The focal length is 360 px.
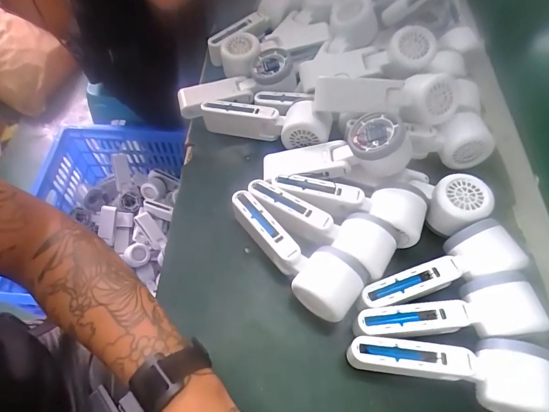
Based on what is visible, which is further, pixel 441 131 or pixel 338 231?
pixel 441 131

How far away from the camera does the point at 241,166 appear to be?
0.468 m

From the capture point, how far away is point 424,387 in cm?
35.4

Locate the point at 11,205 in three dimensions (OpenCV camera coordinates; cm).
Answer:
(-22.8, 0.0, 29.8)

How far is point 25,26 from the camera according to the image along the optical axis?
4.011 feet

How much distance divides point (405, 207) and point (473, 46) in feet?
0.996

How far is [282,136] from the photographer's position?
0.450 metres

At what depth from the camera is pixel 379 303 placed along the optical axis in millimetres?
354

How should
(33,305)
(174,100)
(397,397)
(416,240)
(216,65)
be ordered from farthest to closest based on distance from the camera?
(174,100), (33,305), (216,65), (416,240), (397,397)

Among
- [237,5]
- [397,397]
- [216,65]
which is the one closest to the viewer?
[397,397]

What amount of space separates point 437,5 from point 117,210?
0.791m

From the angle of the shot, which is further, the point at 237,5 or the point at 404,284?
the point at 237,5

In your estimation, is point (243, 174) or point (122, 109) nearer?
point (243, 174)

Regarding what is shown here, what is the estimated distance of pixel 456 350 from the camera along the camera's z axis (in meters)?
0.329

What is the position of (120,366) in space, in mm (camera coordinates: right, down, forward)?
(-124, 128, 283)

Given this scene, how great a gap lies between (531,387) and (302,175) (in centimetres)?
26.9

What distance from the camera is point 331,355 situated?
1.185 ft

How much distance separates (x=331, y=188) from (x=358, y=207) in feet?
0.118

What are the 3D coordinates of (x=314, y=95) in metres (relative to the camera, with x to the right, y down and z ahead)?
(0.046, -0.130, 0.434)

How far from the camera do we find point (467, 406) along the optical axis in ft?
1.134

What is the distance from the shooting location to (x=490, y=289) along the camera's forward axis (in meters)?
0.353

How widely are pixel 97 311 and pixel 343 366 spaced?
0.234 metres

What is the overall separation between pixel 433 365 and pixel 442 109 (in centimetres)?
27.3
